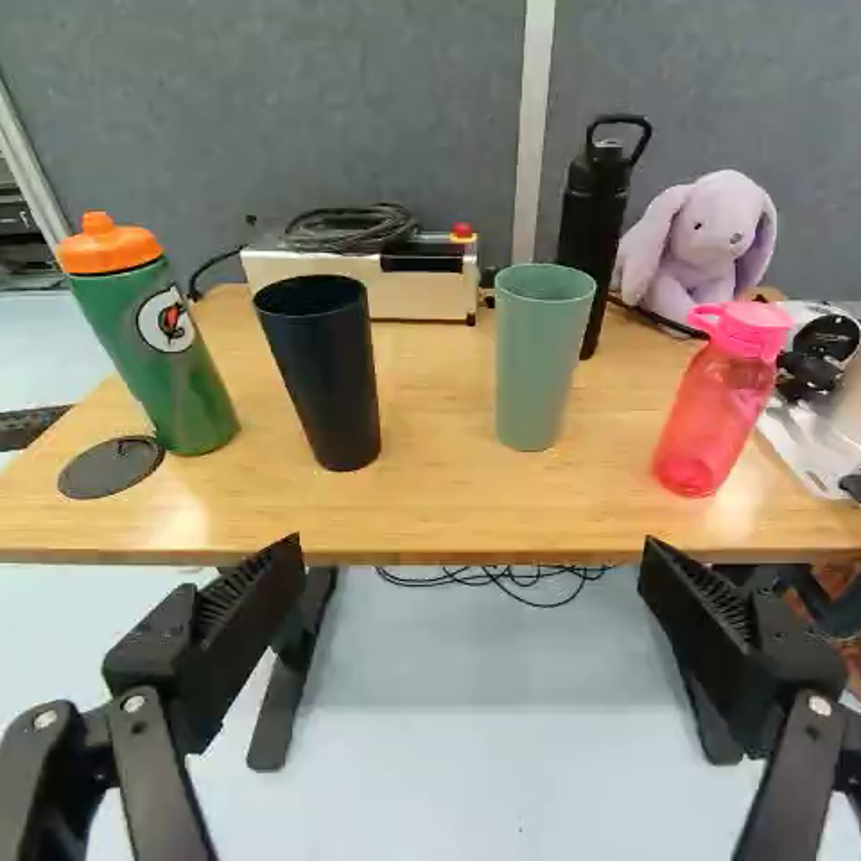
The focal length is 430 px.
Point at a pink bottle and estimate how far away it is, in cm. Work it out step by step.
Position in the image: (718, 404)
Edges: (694, 497), (744, 302)
Apparent size = √((744 - 694)² + (497 - 302)²) = 201 px
Actual size ≈ 17.6 cm
Distance from the camera = focal length · actual size / apparent size = 430 · 17.6 / 201 = 37.7 cm
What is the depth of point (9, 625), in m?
0.97
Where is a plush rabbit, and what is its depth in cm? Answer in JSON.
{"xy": [711, 243], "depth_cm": 57.0}
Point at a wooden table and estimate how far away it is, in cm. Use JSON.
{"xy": [422, 528], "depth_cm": 38.0}
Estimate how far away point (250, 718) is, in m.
0.84
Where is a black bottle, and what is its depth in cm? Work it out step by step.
Position in the image: (596, 216)
Edges: (561, 224), (620, 239)
Apparent size = √((620 - 561)² + (239 - 224)²) = 61 px
Actual size ≈ 7.1 cm
Distance from the camera = focal length · actual size / apparent size = 430 · 7.1 / 61 = 50.0 cm
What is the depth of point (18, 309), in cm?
233.7
